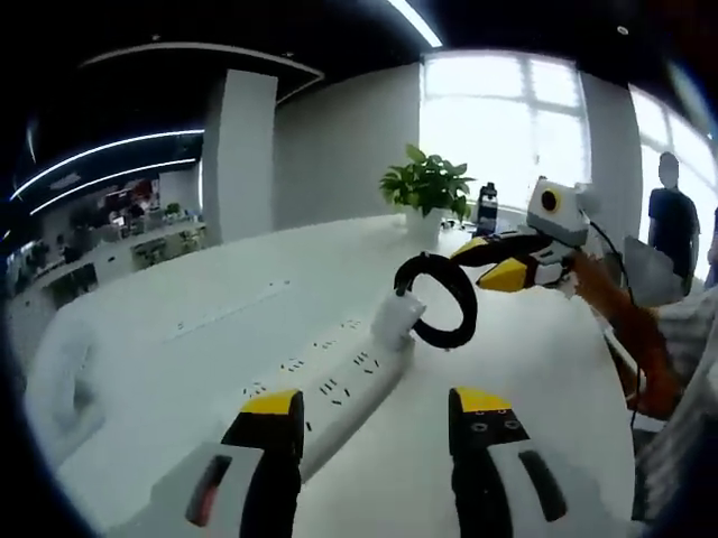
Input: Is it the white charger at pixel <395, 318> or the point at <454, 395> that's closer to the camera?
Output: The point at <454, 395> is nearer.
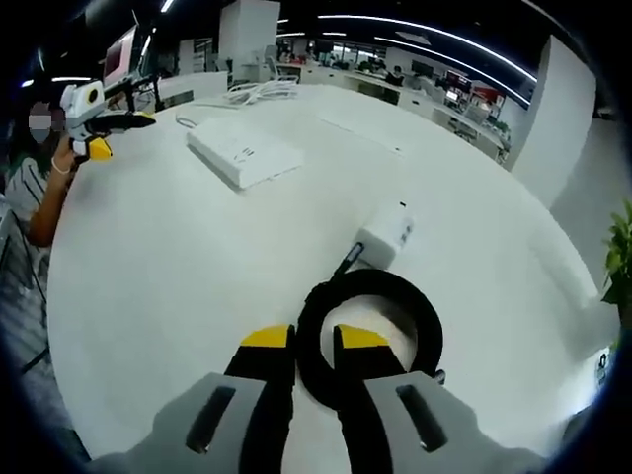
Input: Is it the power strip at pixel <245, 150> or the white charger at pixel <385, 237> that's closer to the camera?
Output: The white charger is nearer.
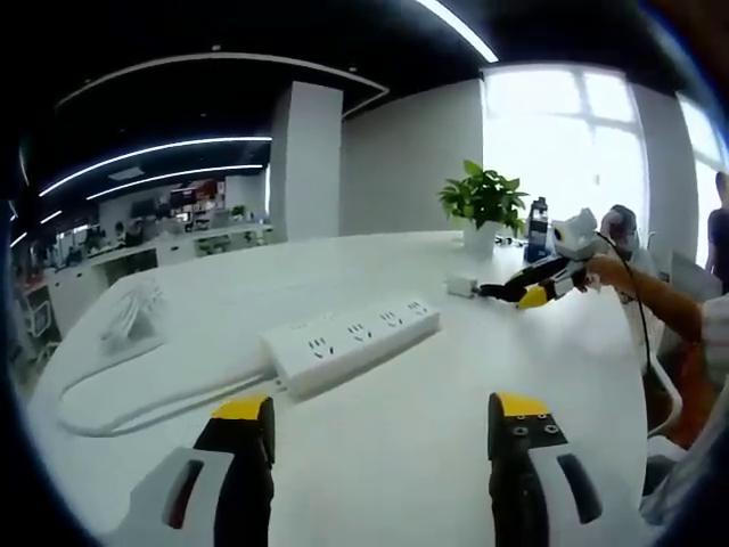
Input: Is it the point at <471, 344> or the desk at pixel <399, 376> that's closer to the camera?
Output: The desk at pixel <399, 376> is nearer.
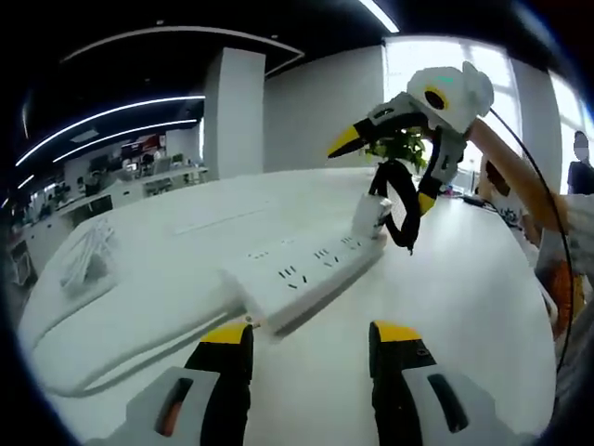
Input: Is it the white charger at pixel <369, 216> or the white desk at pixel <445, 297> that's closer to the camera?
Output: The white desk is nearer.
